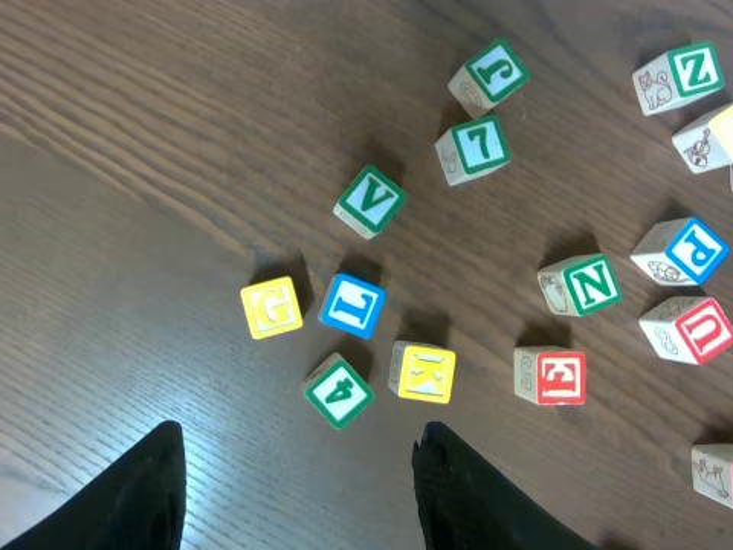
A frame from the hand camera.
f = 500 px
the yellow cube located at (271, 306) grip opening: 1.2 inches
